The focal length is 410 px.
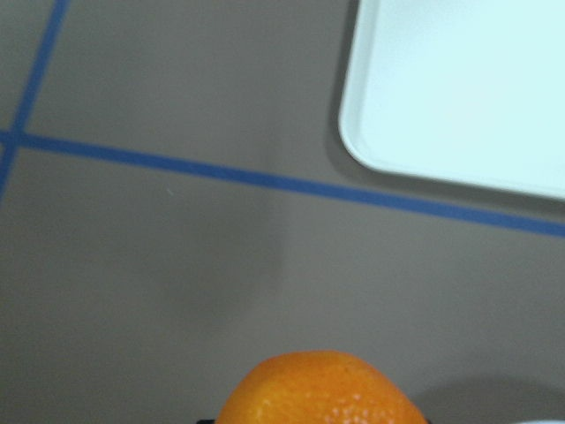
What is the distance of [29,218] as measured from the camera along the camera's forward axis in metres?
0.266

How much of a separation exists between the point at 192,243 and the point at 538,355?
231mm

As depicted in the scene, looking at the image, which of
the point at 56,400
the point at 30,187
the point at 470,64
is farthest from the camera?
the point at 470,64

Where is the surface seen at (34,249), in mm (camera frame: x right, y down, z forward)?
(-159, 22, 262)

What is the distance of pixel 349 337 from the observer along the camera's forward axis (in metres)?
0.257

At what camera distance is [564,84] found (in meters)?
0.292

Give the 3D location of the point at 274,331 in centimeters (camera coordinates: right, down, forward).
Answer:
(-0.5, 7.3, 25.6)

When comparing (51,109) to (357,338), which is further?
(51,109)

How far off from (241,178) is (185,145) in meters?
0.045

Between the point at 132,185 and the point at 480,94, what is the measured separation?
0.247 m

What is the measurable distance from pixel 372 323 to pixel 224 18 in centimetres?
23.5

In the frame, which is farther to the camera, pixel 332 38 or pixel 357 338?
pixel 332 38

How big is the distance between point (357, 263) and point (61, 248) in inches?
7.49

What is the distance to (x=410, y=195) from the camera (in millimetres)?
275

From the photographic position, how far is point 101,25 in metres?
0.293

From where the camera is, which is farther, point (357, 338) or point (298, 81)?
point (298, 81)

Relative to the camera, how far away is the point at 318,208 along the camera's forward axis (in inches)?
10.69

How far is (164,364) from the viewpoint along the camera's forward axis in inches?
9.89

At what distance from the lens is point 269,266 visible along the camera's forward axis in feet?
0.866

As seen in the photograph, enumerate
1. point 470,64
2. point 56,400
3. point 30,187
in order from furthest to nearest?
point 470,64 → point 30,187 → point 56,400

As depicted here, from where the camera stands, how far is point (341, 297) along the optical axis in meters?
0.262

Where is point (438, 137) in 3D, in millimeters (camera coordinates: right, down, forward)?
(106, -53, 280)

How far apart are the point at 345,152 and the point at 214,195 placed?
3.66 inches
